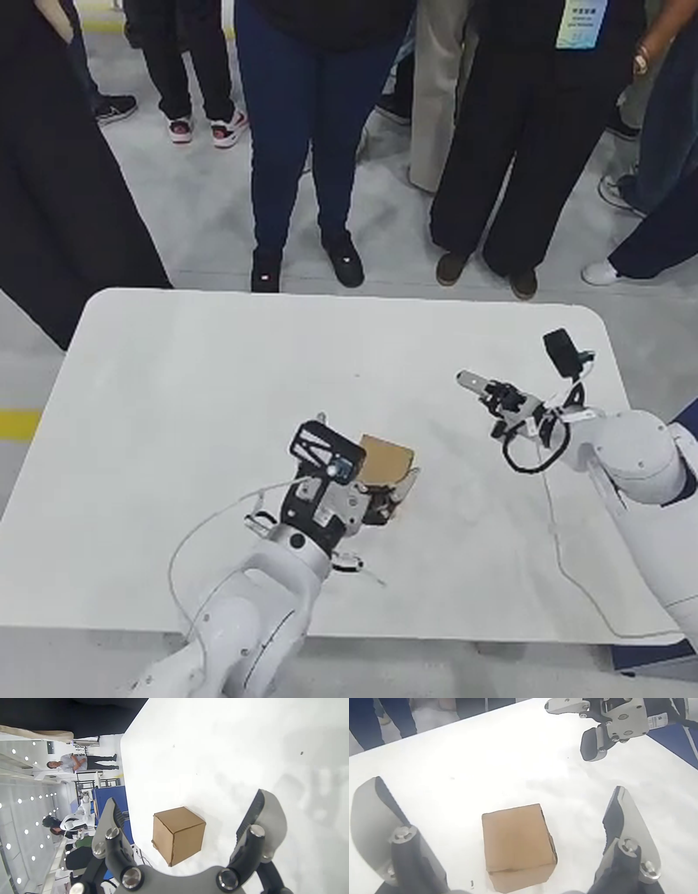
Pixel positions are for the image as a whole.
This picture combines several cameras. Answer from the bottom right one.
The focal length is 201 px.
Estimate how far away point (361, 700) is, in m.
0.907
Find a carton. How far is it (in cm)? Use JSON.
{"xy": [516, 846], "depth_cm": 23.8}
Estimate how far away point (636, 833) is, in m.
0.092
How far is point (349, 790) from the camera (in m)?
0.389
